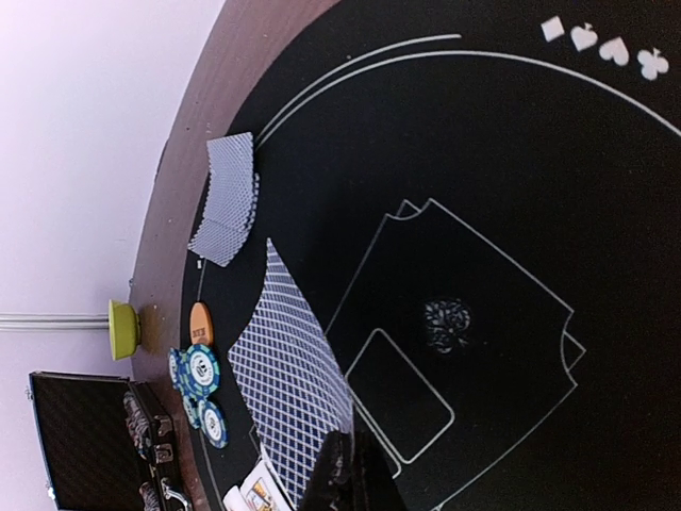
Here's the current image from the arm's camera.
Find the distance between the spot at pixel (x=587, y=384) and the camera. Report lengths in cm. Return JSON.
Answer: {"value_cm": 7.4}
Estimate depth: the spot at pixel (x=633, y=322). Report lengths in cm. Return JSON.
Answer: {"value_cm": 6.7}
What's the range from the camera to the spot at pixel (x=214, y=190)? Report lengths in cm. Return JSON.
Answer: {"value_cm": 26.3}
Report the depth value at the spot at pixel (x=486, y=122). Report lengths in cm. Return JSON.
Answer: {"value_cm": 10.1}
For this image, determine the depth of the spot at pixel (x=187, y=193). Report lengths in cm. Return JSON.
Answer: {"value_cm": 33.8}
